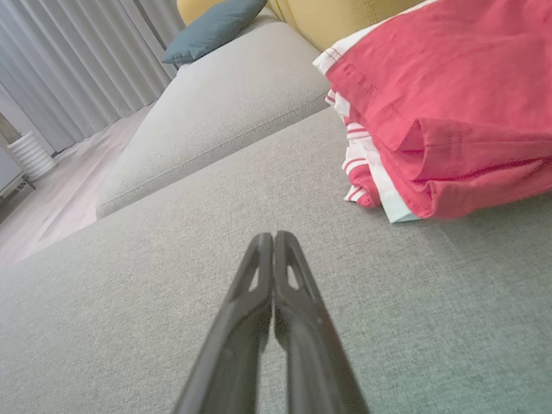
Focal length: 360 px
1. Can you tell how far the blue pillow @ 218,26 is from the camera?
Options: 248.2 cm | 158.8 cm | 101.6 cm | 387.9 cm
158.8 cm
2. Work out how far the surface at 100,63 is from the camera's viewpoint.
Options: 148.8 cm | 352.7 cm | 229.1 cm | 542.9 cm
352.7 cm
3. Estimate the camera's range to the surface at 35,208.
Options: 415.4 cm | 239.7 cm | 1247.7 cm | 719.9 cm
239.7 cm
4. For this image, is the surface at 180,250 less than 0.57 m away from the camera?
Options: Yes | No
Yes
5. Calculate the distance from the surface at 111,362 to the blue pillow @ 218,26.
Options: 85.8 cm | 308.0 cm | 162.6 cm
162.6 cm
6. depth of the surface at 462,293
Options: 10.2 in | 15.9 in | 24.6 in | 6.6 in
6.6 in
